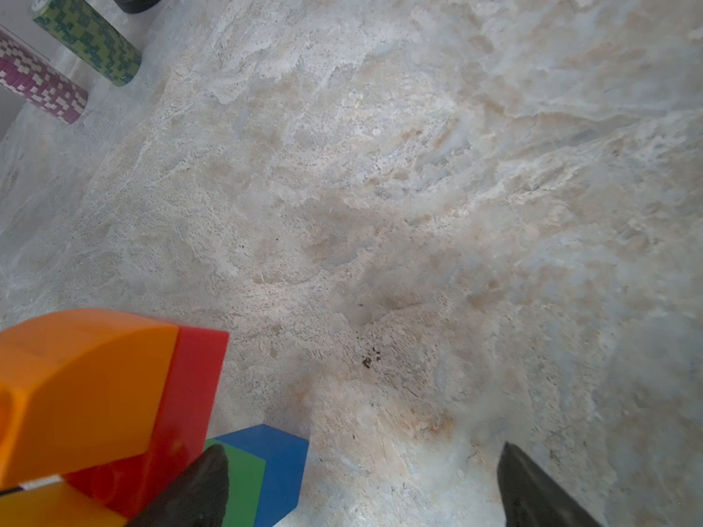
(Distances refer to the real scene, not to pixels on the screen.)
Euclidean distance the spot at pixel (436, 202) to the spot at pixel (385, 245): 3.6 cm
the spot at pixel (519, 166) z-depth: 16.6 cm
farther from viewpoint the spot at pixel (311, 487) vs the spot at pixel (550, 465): the spot at pixel (311, 487)
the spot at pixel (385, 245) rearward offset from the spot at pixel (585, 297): 4.3 cm
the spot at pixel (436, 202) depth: 17.7 cm
